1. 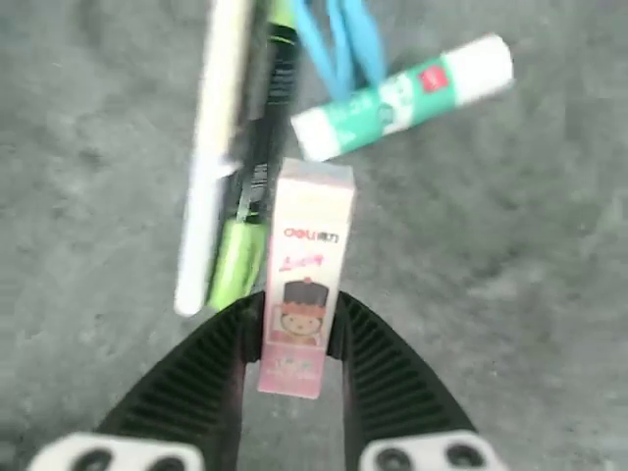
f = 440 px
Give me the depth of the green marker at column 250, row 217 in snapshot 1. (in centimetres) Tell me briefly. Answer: 17.7 cm, roughly.
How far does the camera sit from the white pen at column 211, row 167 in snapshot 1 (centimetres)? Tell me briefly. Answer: Estimated at 16.8 cm.
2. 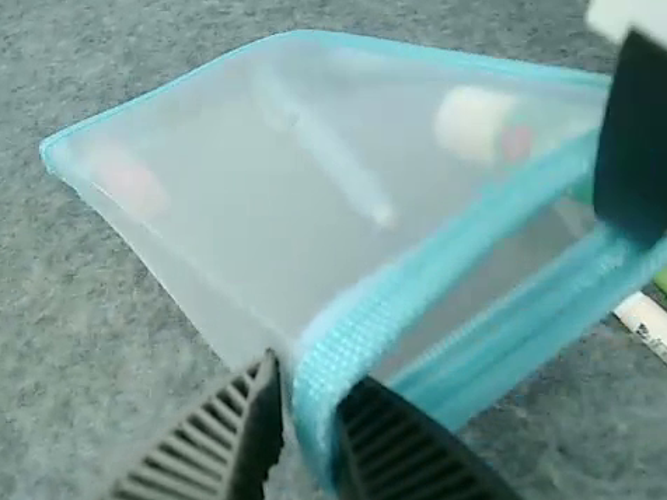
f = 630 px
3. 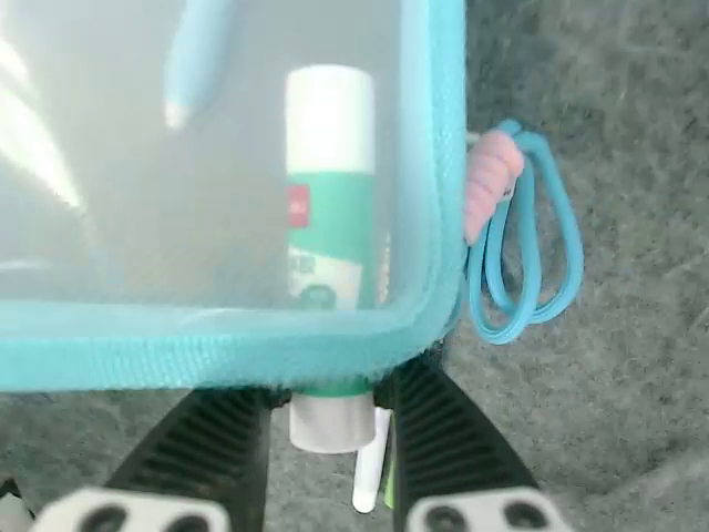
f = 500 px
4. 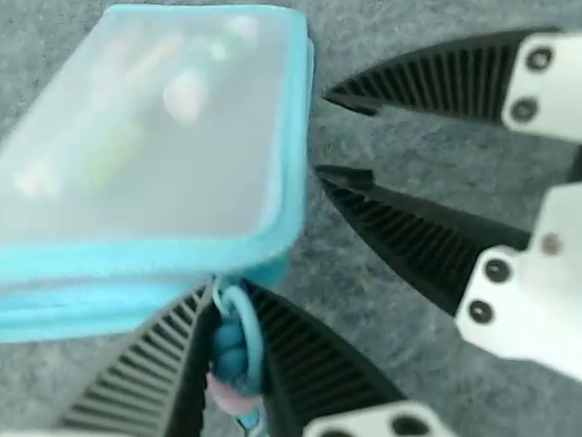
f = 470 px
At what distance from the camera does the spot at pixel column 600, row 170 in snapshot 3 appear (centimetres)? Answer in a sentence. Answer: It's about 18.5 cm away.
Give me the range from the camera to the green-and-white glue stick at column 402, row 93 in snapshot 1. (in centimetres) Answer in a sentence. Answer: The camera is 15.8 cm from the green-and-white glue stick at column 402, row 93 in snapshot 1.
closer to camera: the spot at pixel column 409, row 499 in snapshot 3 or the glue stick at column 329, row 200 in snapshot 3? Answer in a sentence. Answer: The spot at pixel column 409, row 499 in snapshot 3 is nearer.
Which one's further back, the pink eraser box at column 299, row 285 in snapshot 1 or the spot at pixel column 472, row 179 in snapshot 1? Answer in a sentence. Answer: I think the spot at pixel column 472, row 179 in snapshot 1.
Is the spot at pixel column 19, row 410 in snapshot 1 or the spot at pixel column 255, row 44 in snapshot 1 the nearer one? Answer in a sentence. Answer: That would be the spot at pixel column 255, row 44 in snapshot 1.
